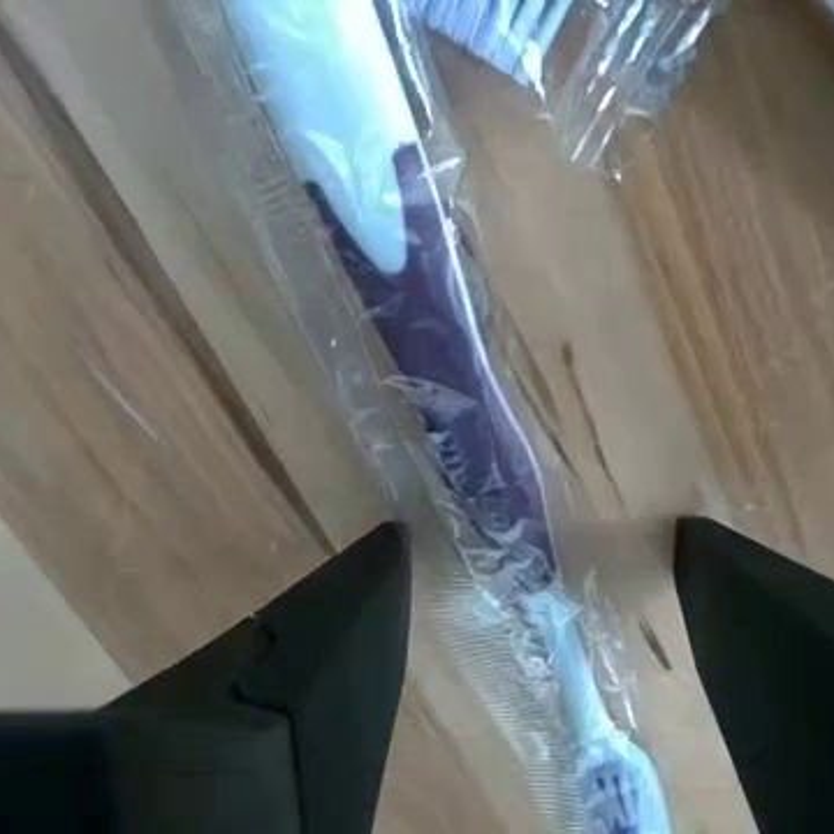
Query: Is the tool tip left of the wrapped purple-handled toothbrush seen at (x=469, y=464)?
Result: no
